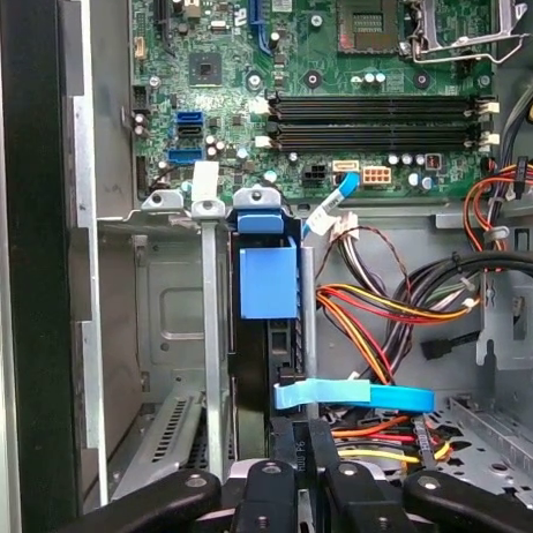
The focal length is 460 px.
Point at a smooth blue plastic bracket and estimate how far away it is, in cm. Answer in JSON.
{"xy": [343, 391], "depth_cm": 16.2}
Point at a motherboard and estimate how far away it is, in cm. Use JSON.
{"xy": [288, 82], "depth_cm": 30.4}
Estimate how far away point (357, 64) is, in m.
0.306
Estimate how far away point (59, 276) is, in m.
0.148
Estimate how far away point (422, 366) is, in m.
0.331
